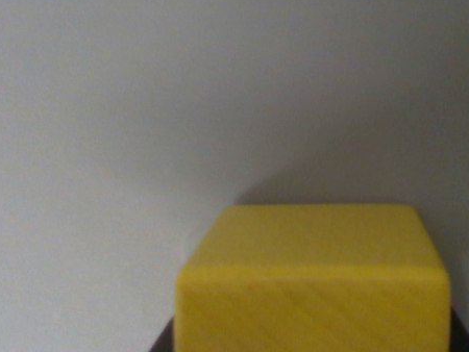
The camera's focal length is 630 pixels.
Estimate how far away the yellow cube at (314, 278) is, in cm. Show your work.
Actual span ≈ 4.2 cm
Endpoints: (177, 278), (448, 278)
Span in pixels = 448 − 177 = 271 px
Depth = focal length × actual span / span in pixels = 630 × 4.2 / 271 = 9.8 cm
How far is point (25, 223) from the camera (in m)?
0.14
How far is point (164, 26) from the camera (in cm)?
13.9
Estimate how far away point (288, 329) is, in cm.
9.7
